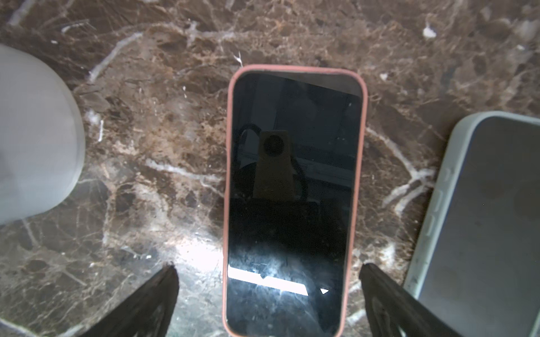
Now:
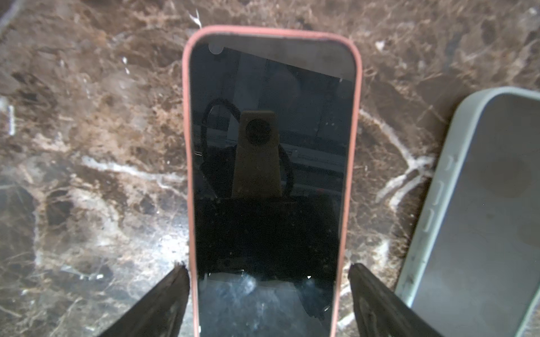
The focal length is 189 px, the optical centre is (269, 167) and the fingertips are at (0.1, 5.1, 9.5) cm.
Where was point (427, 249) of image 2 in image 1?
[429, 251]
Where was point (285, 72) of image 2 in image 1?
[304, 98]
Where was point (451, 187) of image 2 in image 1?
[449, 196]
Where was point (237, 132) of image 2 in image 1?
[257, 145]
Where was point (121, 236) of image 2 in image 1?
[168, 224]
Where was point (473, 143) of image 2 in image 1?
[467, 159]
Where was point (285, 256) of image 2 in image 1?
[301, 248]
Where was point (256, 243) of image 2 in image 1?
[277, 235]
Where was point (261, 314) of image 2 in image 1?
[279, 298]
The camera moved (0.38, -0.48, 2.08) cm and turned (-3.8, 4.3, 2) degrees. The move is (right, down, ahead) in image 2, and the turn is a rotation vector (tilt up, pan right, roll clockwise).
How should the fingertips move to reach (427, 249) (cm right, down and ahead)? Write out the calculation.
In image 1: (429, 251)
Lens distortion: small
With the camera's turn undone = (429, 251) rotated by (3.8, -4.3, -2) degrees = (405, 227)
Parallax in x = 405 - 427 = -22 px
Pixels from centre = 405 - 269 = 136 px
Depth = (focal length * move right - pixels from centre * move ahead) / parallax = (189 * 0.38 - 136 * 2.08) / (-22) = (71.82 - 282.88) / (-22) = -211.06 / (-22) = 9.6 cm
Right of the camera: about 8.1 cm
Down from the camera: about 3.9 cm
Offset = (right, down, depth) - fingertips = (8.1, 3.9, 9.6) - (0.1, 5.1, 9.5) = (8.0, -1.2, 0.1) cm
Between the fingers? no
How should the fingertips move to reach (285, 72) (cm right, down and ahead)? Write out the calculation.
In image 1: (304, 98)
Lens distortion: small, but non-square pixels can throw off triangulation
Depth by eye: about 8.6 cm
Right of the camera: about 0.7 cm
Down from the camera: about -4.0 cm
Offset = (right, down, depth) - fingertips = (0.7, -4.0, 8.6) - (0.1, 5.1, 9.5) = (0.6, -9.1, -0.9) cm
Between the fingers? no
